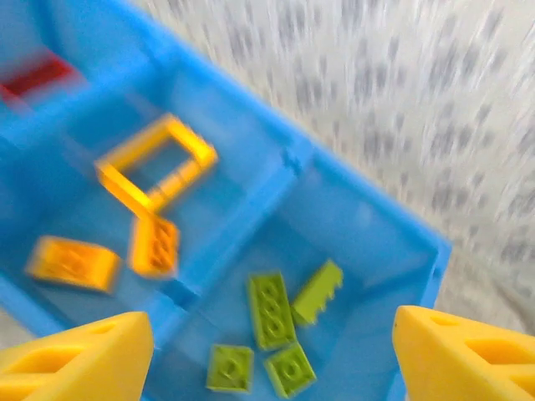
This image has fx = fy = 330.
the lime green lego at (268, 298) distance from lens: 295 mm
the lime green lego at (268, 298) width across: 35 mm
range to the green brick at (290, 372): 273 mm
